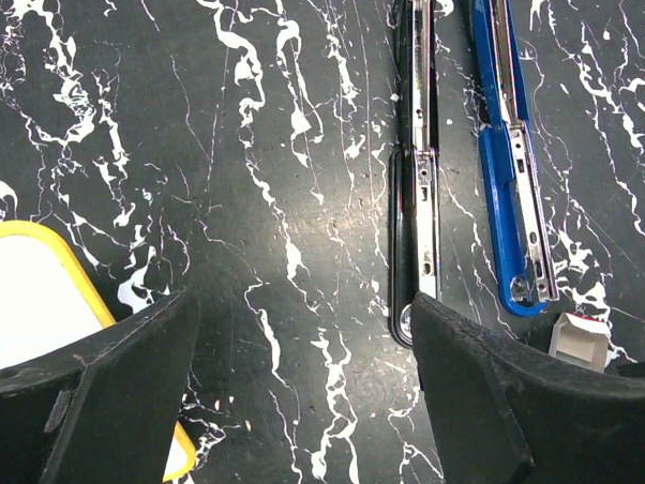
[INFO] the spot at (84, 97) z distance from camera (cm): 32.7
[INFO] camera-to-spot at (266, 437) distance (cm): 32.3
[INFO] the spot at (313, 100) observed depth (cm): 34.0
[INFO] lens-to-spot at (548, 209) distance (cm): 34.9
[INFO] closest between the spot at (510, 202) and the spot at (509, 346): spot at (509, 346)
[INFO] camera-to-spot at (558, 17) distance (cm): 35.8
[INFO] estimated 3D distance, the spot at (510, 202) to the spot at (266, 437) (cm): 26.5
